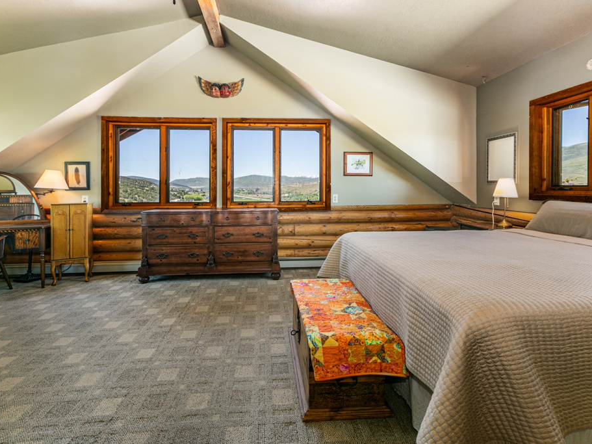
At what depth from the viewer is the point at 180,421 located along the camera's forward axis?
166cm

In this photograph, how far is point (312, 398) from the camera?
1.69 meters

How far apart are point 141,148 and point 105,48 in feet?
4.42

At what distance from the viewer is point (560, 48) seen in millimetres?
3530

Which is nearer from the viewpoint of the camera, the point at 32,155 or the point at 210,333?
the point at 210,333

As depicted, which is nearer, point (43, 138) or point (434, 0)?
point (434, 0)

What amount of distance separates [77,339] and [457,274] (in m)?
2.78

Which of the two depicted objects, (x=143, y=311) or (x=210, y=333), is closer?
(x=210, y=333)

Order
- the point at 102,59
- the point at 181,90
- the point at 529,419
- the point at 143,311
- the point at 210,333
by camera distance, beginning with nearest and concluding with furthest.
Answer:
1. the point at 529,419
2. the point at 210,333
3. the point at 143,311
4. the point at 102,59
5. the point at 181,90

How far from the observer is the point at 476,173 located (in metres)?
4.92

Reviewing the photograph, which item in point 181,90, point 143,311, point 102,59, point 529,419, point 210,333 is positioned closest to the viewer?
point 529,419

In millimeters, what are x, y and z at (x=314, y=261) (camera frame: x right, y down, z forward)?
(292, 618, 5182)

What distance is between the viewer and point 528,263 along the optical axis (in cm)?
184

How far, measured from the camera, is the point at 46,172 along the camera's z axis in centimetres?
437

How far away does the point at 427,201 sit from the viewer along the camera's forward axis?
5.41 meters

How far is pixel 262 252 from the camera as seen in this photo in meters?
4.48

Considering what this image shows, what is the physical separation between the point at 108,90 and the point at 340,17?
3060 mm

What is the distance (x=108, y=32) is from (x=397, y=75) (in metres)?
3.77

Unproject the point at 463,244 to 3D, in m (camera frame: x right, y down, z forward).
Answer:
(1.27, 0.17, 2.53)

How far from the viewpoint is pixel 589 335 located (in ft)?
3.89

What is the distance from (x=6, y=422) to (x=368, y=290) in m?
2.06

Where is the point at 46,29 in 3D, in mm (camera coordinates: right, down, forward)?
(-2774, -2138, 3670)

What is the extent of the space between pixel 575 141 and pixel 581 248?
1956mm
